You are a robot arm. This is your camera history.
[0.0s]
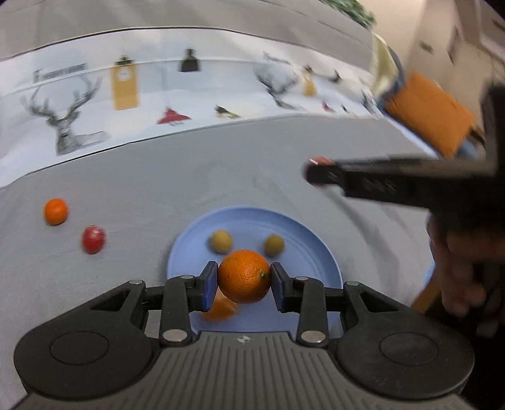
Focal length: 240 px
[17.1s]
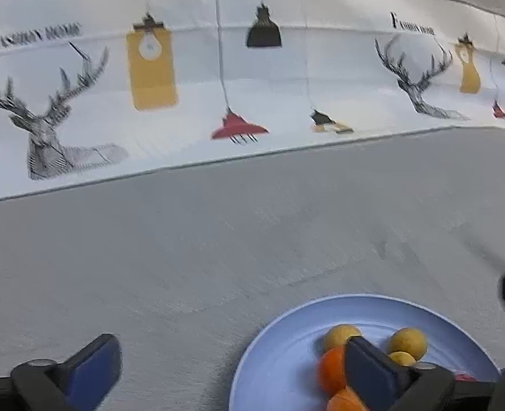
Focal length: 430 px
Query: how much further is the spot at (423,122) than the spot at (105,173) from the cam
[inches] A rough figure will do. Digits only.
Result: 8
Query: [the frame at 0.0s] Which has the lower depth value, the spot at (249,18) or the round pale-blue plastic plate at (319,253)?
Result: round pale-blue plastic plate at (319,253)
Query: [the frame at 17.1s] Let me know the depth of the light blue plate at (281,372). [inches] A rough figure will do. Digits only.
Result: 11
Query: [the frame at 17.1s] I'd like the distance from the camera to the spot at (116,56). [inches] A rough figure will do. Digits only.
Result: 21
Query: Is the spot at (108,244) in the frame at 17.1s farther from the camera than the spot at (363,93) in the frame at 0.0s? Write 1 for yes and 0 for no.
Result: 0
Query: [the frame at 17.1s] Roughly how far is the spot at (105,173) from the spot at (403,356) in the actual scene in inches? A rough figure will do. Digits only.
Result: 15
